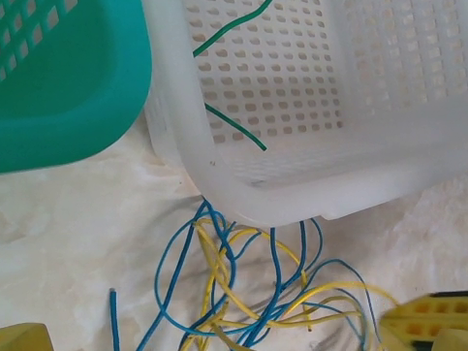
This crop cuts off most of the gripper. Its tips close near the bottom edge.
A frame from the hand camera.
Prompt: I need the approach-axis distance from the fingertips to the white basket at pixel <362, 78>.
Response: 26.9 centimeters.

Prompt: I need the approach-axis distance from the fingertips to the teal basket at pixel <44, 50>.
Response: 7.9 centimeters.

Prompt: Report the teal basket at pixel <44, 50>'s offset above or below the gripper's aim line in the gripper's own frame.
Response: Up by 6.3 centimeters.

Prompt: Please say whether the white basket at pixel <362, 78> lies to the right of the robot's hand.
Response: Yes.

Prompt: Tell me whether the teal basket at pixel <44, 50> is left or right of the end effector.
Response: Left.

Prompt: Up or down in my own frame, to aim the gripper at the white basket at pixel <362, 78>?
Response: Up.

